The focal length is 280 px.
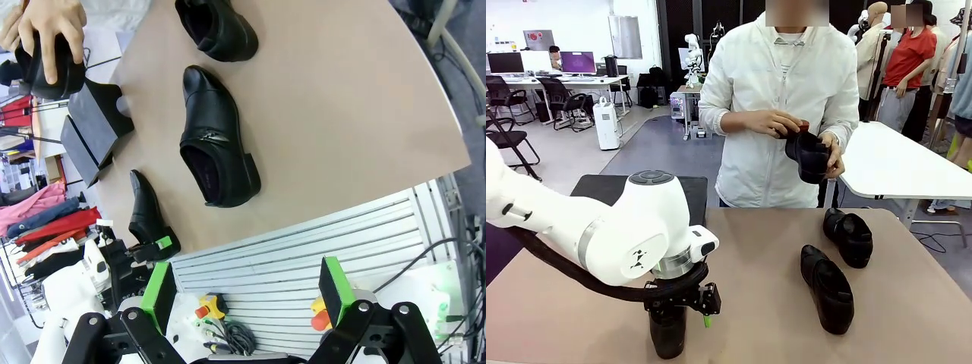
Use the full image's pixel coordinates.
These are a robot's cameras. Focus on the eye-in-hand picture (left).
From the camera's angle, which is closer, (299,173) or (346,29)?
(346,29)

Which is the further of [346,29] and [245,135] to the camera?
[245,135]

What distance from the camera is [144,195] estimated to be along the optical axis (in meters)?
0.719

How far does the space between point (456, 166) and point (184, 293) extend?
1.092 metres

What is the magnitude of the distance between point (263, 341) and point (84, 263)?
0.638 metres

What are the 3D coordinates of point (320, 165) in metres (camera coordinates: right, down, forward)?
(0.114, -0.033, 0.394)

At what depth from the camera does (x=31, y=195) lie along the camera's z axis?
1861mm

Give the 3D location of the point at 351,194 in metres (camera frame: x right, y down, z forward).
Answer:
(0.156, 0.009, 0.371)

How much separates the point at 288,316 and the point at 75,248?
5.676 feet

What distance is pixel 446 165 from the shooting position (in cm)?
27.1

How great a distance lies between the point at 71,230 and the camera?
6.031 ft

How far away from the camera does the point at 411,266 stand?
449 mm

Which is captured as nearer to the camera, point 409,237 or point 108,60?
point 409,237

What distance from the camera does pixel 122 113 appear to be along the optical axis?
28.75 inches

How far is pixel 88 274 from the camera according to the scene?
1.686 ft

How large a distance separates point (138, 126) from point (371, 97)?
602mm

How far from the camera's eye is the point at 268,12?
1.209 ft
